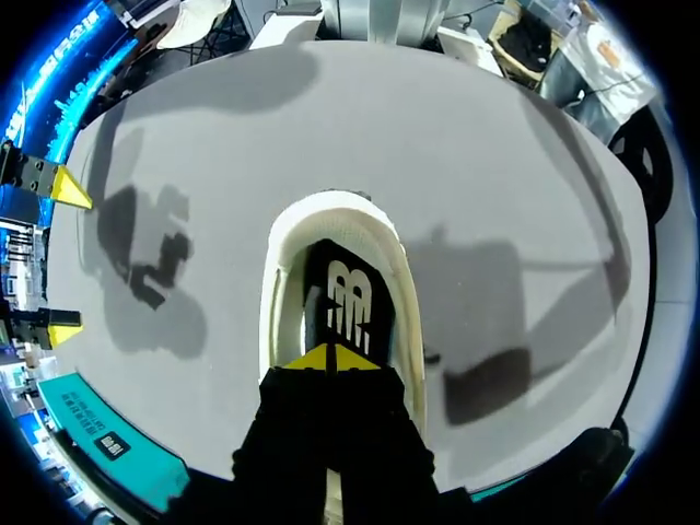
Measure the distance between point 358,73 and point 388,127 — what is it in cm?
8.9

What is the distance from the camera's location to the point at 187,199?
0.651 feet

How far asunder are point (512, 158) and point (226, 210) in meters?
0.305

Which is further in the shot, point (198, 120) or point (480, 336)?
point (198, 120)

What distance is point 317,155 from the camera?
0.195m

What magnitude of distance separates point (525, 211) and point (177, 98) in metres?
0.475

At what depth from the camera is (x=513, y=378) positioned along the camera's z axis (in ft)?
0.569

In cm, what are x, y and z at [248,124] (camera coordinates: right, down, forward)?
(-9.9, -14.6, 20.1)

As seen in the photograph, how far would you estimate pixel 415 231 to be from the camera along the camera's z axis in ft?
0.615

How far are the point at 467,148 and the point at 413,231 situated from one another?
4.39 inches

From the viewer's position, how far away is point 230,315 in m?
0.190

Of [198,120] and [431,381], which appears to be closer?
[431,381]

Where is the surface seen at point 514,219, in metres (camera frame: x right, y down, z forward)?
(0.173, -0.043, 0.183)

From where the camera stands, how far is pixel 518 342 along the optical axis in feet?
0.577

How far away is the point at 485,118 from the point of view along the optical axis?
7.49 inches

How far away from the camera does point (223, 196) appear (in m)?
0.197

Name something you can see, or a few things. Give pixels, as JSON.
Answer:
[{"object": "shoe", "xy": [287, 287]}, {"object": "black insole", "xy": [352, 301]}]
